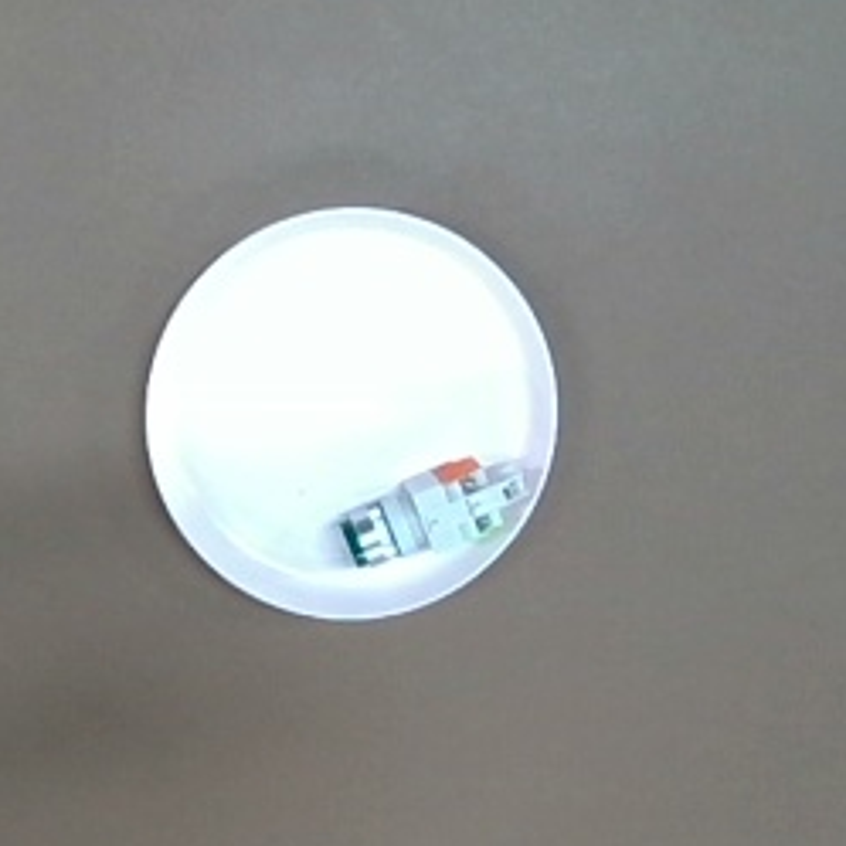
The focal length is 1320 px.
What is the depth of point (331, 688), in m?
0.637
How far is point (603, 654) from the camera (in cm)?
63.6
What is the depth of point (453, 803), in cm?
65.2
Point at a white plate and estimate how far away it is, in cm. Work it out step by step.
Position in the image: (283, 389)
Edges: (349, 208), (349, 620)
Size in pixels = 620 − 208 = 412 px
Actual size ≈ 18.6 cm
Distance = focal length × actual size / size in pixels = 1320 × 18.6 / 412 = 59.6 cm
